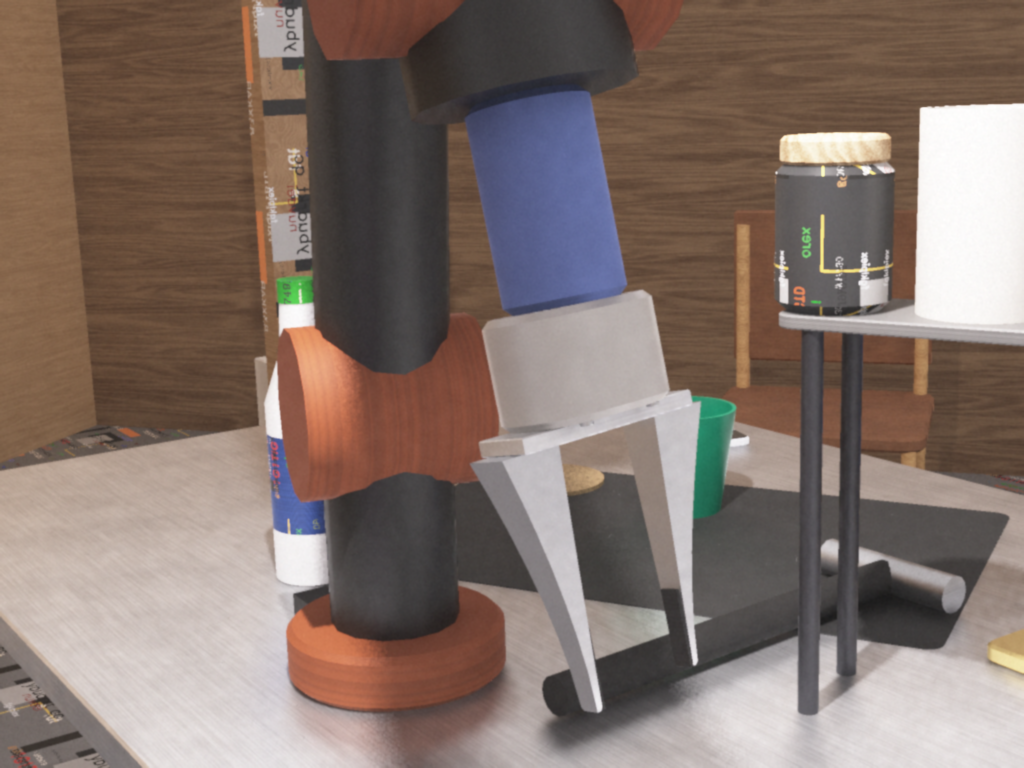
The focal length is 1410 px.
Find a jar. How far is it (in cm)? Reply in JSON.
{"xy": [834, 224], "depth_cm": 76.6}
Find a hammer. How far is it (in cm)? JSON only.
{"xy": [760, 624], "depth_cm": 92.4}
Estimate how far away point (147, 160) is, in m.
4.703
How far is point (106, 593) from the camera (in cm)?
107.6
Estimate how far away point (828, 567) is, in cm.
104.8
